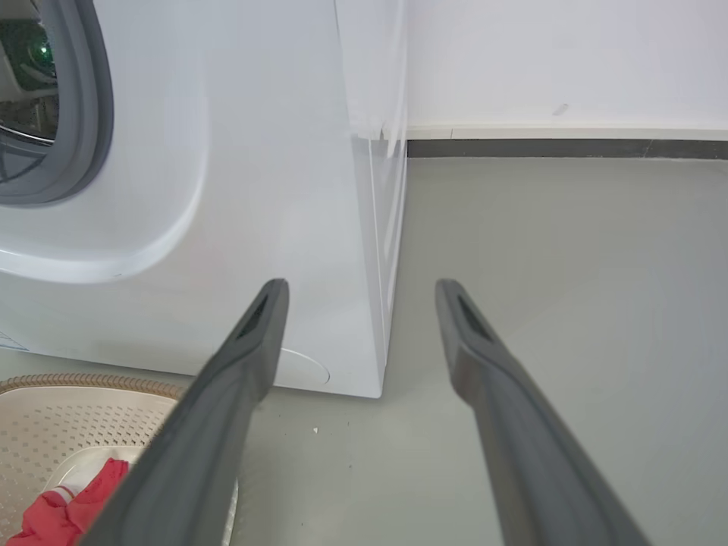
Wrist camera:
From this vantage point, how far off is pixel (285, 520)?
406mm
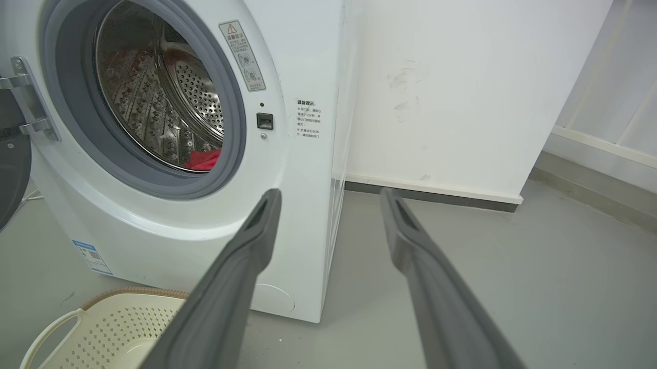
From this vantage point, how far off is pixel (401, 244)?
86mm
